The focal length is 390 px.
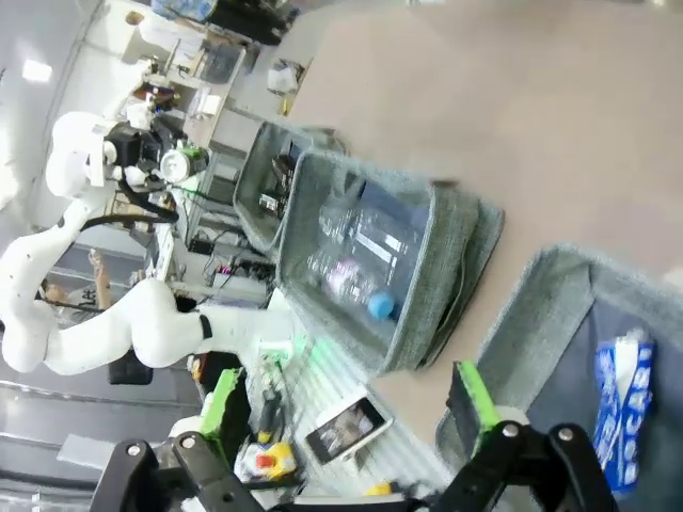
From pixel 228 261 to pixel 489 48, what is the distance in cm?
225.1

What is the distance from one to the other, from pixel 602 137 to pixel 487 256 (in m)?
0.182

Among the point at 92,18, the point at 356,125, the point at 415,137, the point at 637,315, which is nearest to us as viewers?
the point at 637,315

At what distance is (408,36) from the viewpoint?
593 millimetres

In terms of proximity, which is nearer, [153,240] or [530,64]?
[530,64]

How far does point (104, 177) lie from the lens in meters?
0.589

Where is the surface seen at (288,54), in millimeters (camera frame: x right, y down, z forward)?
(-537, -2107, 3468)

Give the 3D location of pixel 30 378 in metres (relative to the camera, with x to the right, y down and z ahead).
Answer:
(-2.968, 1.091, 2.684)

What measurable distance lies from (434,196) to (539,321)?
0.154 meters

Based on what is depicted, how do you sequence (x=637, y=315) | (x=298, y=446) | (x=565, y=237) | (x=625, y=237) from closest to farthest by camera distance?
(x=637, y=315) → (x=625, y=237) → (x=565, y=237) → (x=298, y=446)

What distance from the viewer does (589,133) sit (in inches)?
12.69

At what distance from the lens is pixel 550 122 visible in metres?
0.362

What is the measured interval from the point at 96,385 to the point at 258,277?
2199mm

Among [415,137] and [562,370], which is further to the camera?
[415,137]

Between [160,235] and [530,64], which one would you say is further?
[160,235]

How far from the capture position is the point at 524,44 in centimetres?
39.7

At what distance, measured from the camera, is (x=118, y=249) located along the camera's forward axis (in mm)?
5099

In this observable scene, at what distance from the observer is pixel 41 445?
2304mm

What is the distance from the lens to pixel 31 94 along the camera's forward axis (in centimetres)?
297.2

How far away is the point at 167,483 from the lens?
90 millimetres

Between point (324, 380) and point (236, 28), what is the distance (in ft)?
12.409

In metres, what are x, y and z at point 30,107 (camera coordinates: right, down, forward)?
(-3.510, -1.765, 3.039)

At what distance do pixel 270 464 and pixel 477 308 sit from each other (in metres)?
0.708
